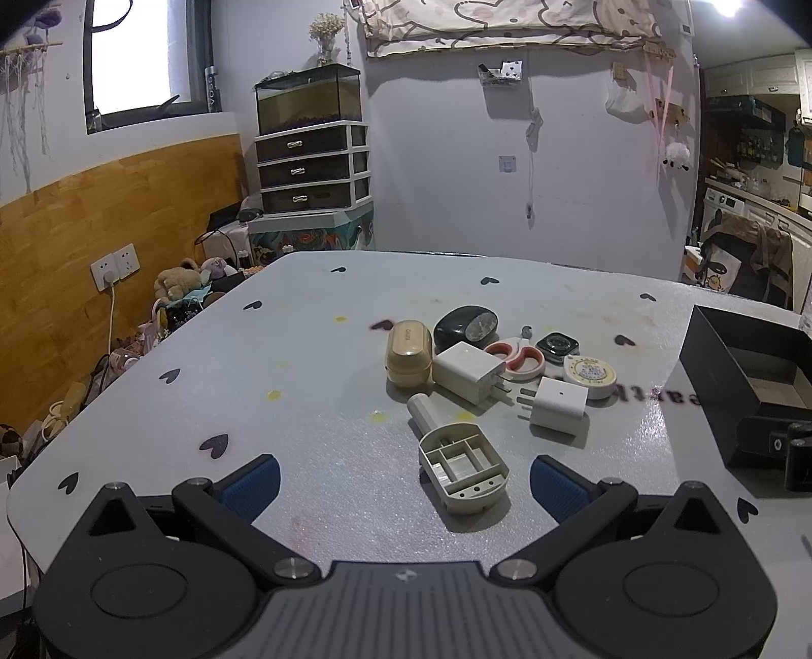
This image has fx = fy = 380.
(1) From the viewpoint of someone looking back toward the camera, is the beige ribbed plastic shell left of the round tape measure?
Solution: No
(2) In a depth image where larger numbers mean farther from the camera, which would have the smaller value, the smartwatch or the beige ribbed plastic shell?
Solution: The beige ribbed plastic shell
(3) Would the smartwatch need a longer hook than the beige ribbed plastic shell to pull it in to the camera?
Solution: Yes
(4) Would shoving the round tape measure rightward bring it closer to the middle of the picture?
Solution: No
